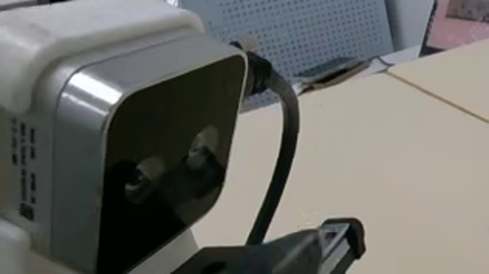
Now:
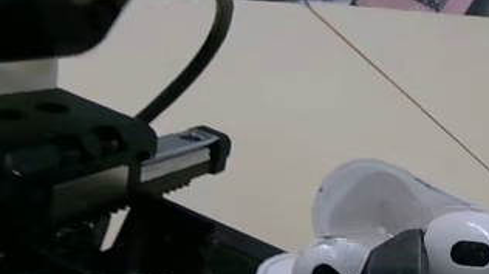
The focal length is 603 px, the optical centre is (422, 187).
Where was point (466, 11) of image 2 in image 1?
out of view
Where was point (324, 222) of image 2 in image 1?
moved
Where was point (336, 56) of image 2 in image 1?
[426, 112]
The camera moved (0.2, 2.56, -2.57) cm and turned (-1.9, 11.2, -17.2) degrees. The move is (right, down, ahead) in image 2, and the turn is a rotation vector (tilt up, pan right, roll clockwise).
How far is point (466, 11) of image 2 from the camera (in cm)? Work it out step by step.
Same point in image 1: out of view, so can't triangulate
Estimated depth ≈ 95.1 cm
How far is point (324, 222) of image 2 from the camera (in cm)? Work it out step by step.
Same point in image 1: it moved, so can't triangulate
Estimated depth ≈ 10.6 cm
